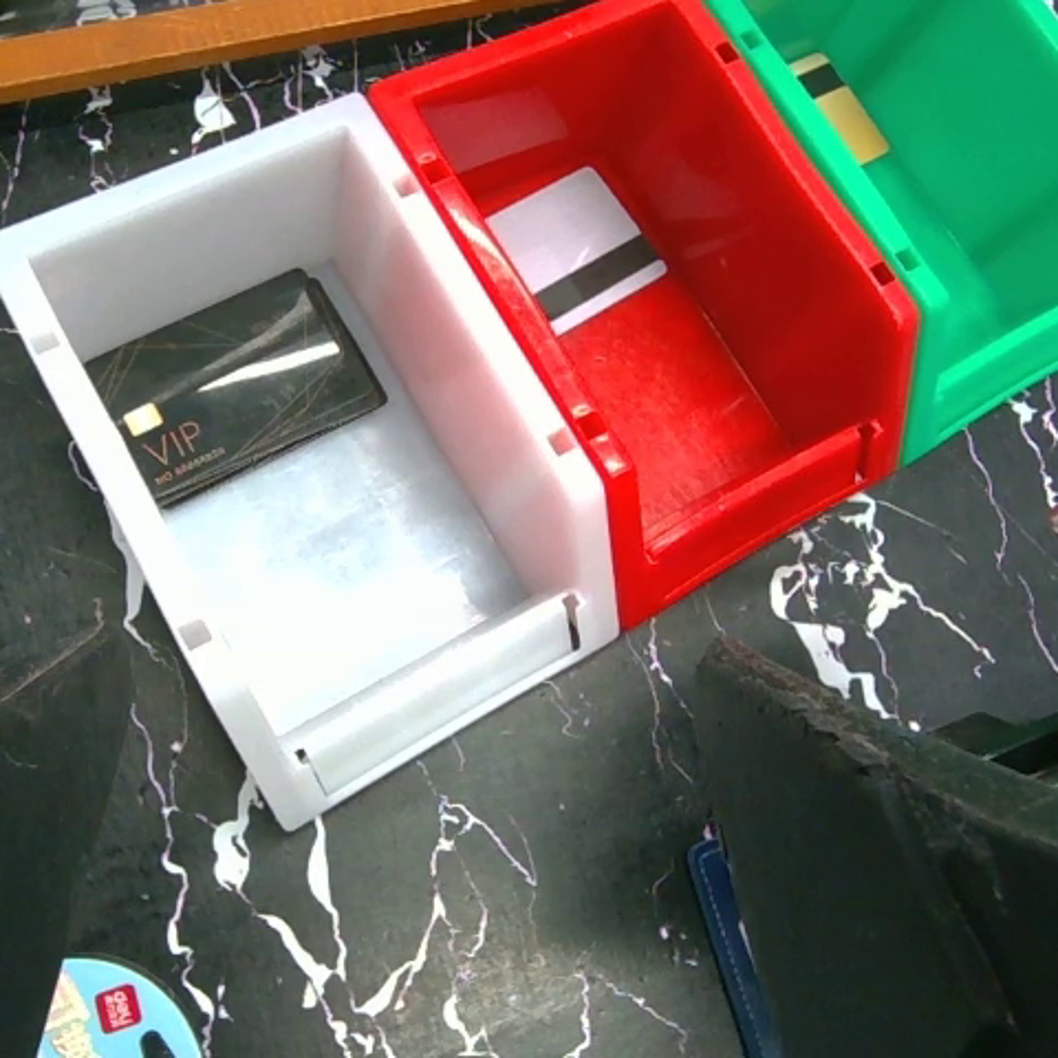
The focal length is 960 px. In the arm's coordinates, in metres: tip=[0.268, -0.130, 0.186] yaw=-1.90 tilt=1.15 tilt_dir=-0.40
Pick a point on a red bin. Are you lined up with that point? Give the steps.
Red bin: pixel (699, 296)
Going straight down, the gripper lands at: (339, 718)
Error right in the image: about 0.138 m
Error up in the image: about 0.165 m
Image right, in the arm's axes = (cos(yaw), sin(yaw)) = (cos(-1.90), sin(-1.90)) = (-0.323, -0.946)
Image up, in the arm's axes = (-sin(yaw), cos(yaw)) = (0.946, -0.323)
Move = error right * image right + error up * image up = 0.138 * (-0.323, -0.946) + 0.165 * (0.946, -0.323) = (0.112, -0.184) m
New position = tip + move = (0.268, -0.130) + (0.112, -0.184) = (0.380, -0.314) m
Length of the move = sqrt(0.112^2 + (-0.184)^2) = 0.215 m
Lined up (within 0.02 m)? 0.215 >= 0.02, so no
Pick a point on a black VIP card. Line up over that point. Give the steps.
Black VIP card: pixel (245, 380)
Going straight down, the gripper lands at: (339, 718)
Error right in the image: about -0.033 m
Error up in the image: about 0.118 m
Image right, in the arm's axes = (cos(yaw), sin(yaw)) = (cos(-1.90), sin(-1.90)) = (-0.323, -0.946)
Image up, in the arm's axes = (-sin(yaw), cos(yaw)) = (0.946, -0.323)
Move = error right * image right + error up * image up = -0.033 * (-0.323, -0.946) + 0.118 * (0.946, -0.323) = (0.122, -0.007) m
New position = tip + move = (0.268, -0.130) + (0.122, -0.007) = (0.390, -0.137) m
Length of the move = sqrt(0.122^2 + (-0.007)^2) = 0.122 m
Lined up before moving (within 0.02 m)? 0.122 >= 0.02, so no
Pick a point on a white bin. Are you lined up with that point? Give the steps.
White bin: pixel (380, 578)
Going straight down, the gripper lands at: (339, 718)
Error right in the image: about 0.016 m
Error up in the image: about 0.051 m
Image right, in the arm's axes = (cos(yaw), sin(yaw)) = (cos(-1.90), sin(-1.90)) = (-0.323, -0.946)
Image up, in the arm's axes = (-sin(yaw), cos(yaw)) = (0.946, -0.323)
Move = error right * image right + error up * image up = 0.016 * (-0.323, -0.946) + 0.051 * (0.946, -0.323) = (0.043, -0.032) m
New position = tip + move = (0.268, -0.130) + (0.043, -0.032) = (0.311, -0.162) m
Length of the move = sqrt(0.043^2 + (-0.032)^2) = 0.054 m
Lined up (within 0.02 m)? 0.054 >= 0.02, so no
